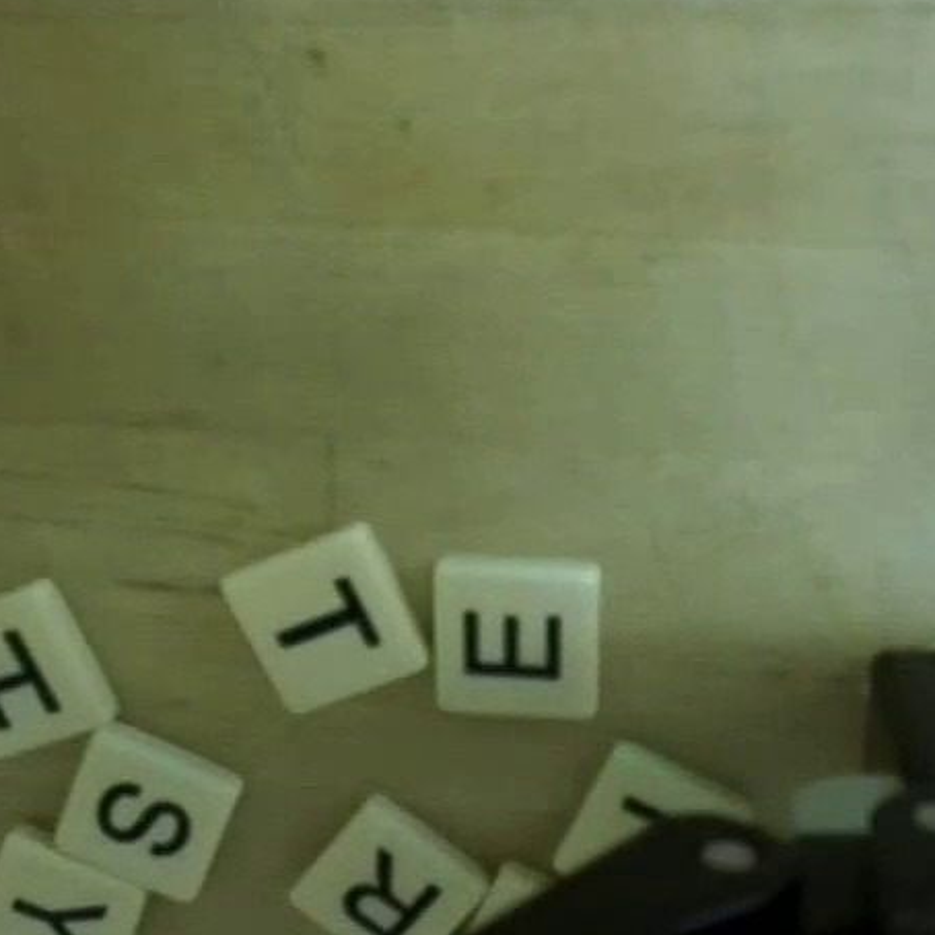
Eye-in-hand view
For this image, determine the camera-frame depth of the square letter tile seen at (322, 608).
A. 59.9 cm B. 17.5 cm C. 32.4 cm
B.
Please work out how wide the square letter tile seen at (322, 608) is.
1.9 cm
